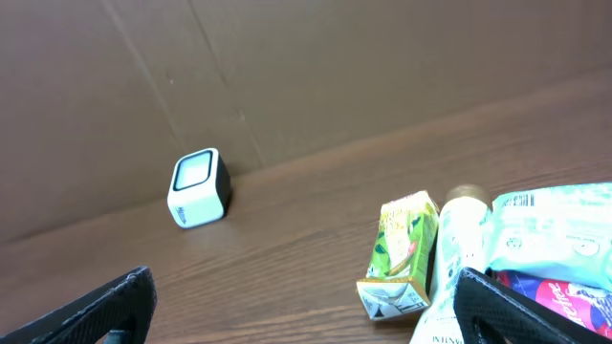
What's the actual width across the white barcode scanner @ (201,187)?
11.2 cm.
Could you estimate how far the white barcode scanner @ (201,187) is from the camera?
50.8 cm.
